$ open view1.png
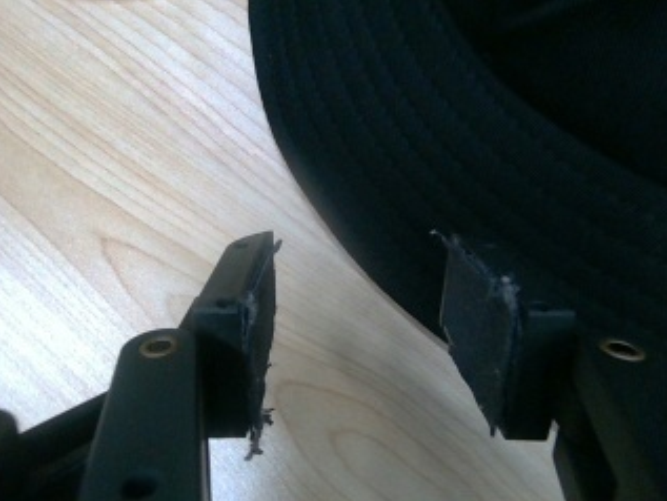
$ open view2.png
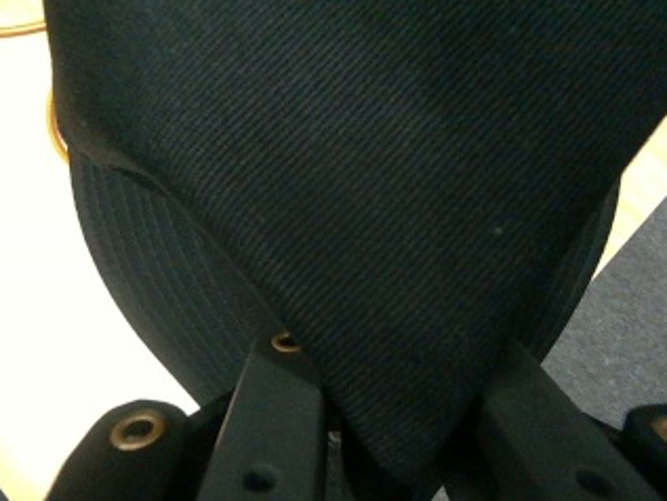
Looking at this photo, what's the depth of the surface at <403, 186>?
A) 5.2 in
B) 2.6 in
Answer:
B)
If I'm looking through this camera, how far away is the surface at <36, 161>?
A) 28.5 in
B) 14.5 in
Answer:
B)
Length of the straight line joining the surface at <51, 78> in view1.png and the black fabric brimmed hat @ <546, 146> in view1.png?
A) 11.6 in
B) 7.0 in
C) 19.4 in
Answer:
B)
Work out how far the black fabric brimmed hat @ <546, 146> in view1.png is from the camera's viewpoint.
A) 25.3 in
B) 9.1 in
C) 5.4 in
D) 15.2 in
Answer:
C)
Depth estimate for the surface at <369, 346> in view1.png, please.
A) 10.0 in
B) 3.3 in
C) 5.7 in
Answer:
C)
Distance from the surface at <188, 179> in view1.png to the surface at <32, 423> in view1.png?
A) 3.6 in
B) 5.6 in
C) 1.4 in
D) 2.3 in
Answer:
A)
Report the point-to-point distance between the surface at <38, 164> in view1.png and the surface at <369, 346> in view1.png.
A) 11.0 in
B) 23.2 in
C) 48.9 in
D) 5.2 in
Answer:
D)
